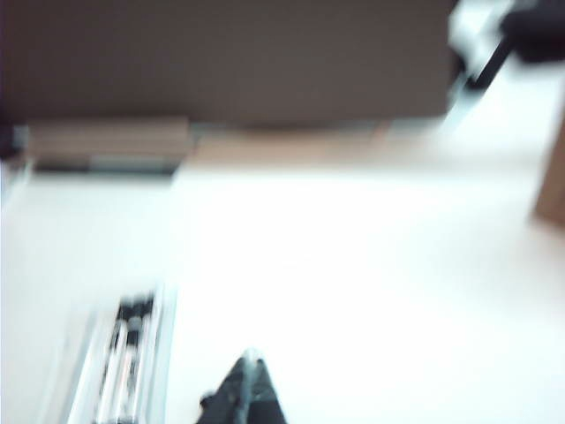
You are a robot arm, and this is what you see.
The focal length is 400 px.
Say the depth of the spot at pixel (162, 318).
Roughly 41.8cm from the viewpoint.
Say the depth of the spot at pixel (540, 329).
Roughly 34.6cm from the viewpoint.
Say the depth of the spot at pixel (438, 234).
Roughly 45.4cm from the viewpoint.
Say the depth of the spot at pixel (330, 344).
Roughly 37.4cm from the viewpoint.
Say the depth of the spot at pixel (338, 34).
Roughly 52.0cm from the viewpoint.
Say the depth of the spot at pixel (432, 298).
Roughly 39.1cm from the viewpoint.
